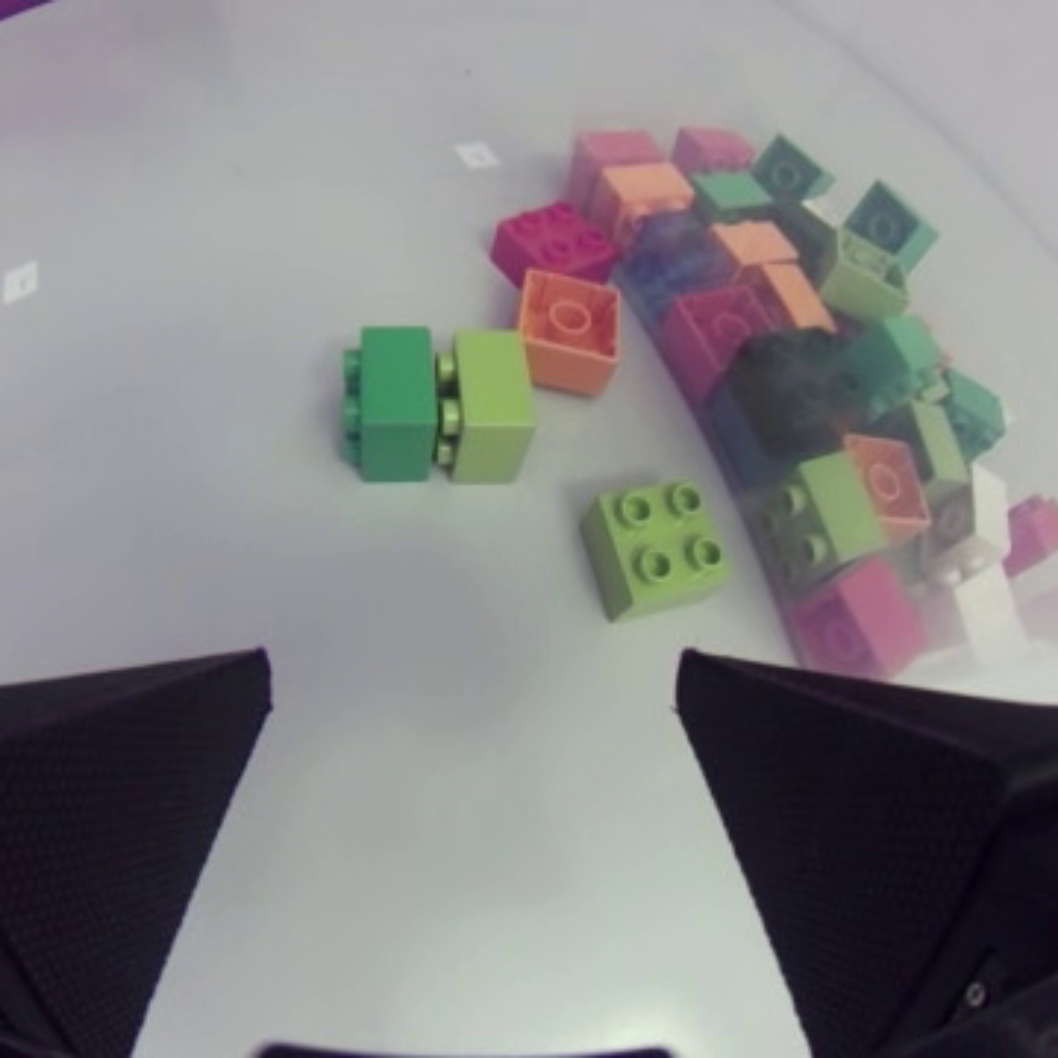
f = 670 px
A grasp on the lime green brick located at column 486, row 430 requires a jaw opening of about 24 millimeters.
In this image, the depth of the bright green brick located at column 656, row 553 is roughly 170 millimeters.
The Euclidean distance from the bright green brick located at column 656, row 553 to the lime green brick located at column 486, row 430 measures 55 millimeters.
